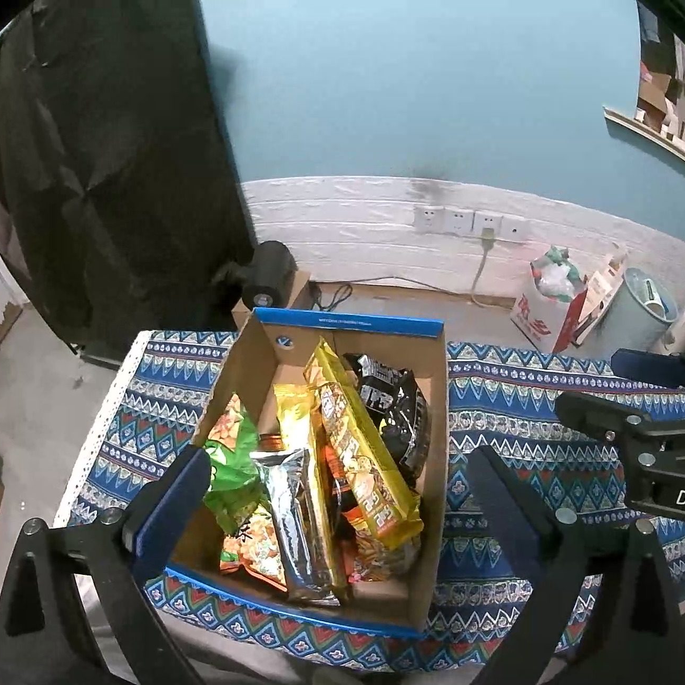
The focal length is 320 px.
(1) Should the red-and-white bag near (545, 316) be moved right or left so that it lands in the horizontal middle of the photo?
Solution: left
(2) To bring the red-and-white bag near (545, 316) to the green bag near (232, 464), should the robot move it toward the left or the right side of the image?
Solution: left
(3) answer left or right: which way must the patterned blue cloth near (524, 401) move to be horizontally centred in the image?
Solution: left
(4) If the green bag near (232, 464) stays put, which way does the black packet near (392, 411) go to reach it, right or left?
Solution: left
